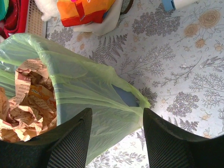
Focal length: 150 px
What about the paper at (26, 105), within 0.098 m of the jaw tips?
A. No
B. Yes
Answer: A
